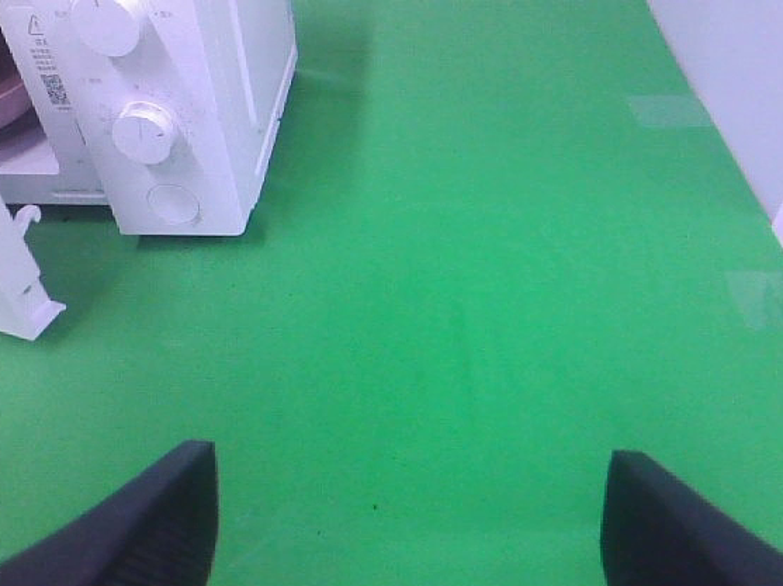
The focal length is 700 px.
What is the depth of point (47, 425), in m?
0.424
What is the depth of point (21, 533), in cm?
37.8
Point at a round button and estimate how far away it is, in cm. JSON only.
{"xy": [106, 24], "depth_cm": 39.1}
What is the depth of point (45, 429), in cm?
42.2
